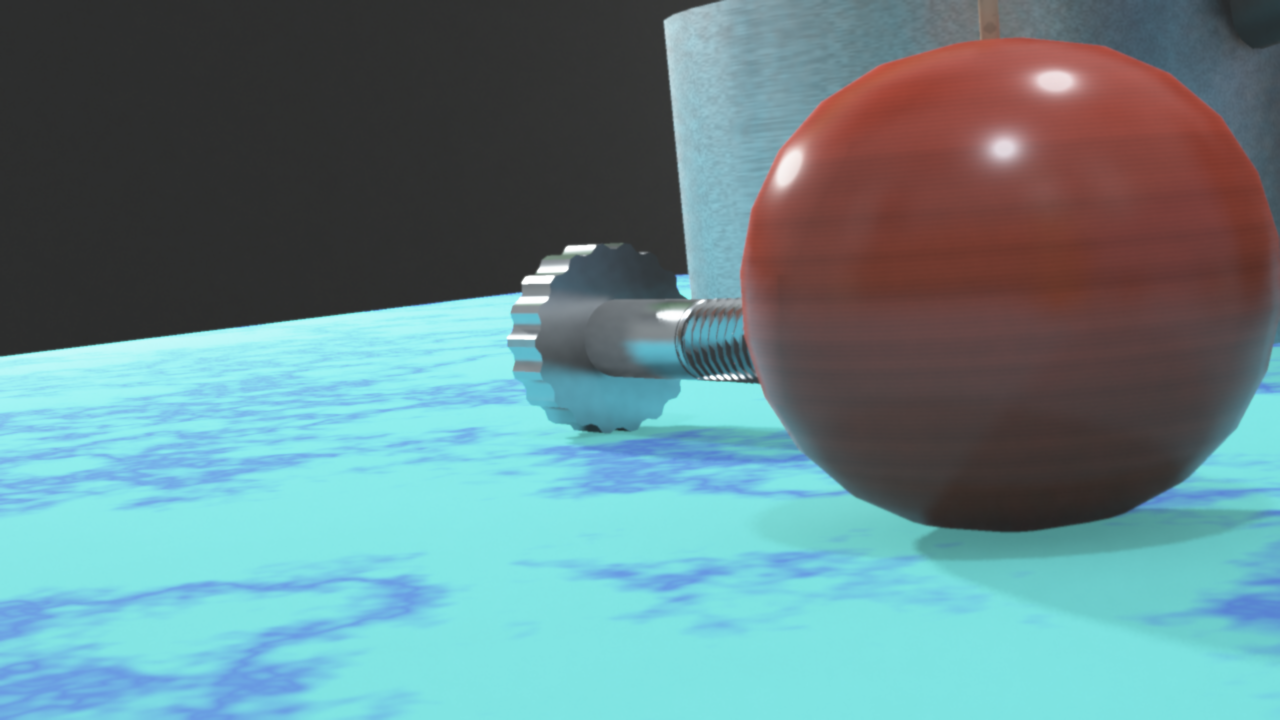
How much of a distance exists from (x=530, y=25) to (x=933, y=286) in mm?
3154

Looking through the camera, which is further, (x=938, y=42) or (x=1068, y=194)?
(x=938, y=42)

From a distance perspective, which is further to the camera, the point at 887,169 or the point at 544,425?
the point at 544,425

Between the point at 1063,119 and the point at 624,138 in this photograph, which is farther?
the point at 624,138

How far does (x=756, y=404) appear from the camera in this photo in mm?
451

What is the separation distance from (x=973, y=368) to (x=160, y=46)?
3.477 metres

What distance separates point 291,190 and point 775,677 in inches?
133.01

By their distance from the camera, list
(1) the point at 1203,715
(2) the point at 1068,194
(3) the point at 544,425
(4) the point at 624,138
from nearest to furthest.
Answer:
(1) the point at 1203,715
(2) the point at 1068,194
(3) the point at 544,425
(4) the point at 624,138

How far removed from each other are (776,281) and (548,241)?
10.234ft

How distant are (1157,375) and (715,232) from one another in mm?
300

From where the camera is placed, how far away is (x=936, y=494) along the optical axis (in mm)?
245

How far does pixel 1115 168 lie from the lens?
0.232m

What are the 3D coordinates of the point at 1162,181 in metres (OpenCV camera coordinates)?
(0.060, -0.020, 0.233)

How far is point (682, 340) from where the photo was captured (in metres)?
0.380

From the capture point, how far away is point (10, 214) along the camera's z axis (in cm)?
368.3

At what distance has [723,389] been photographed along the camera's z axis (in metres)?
0.494

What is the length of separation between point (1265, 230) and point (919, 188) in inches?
1.74

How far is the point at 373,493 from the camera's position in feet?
1.134

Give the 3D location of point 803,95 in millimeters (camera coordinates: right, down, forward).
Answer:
(40, -64, 496)

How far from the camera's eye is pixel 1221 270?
0.774 feet

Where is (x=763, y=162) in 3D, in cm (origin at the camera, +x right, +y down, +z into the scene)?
(3.1, -4.9, 50.8)

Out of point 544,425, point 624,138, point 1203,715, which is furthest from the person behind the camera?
point 624,138

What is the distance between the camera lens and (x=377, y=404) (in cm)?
52.3
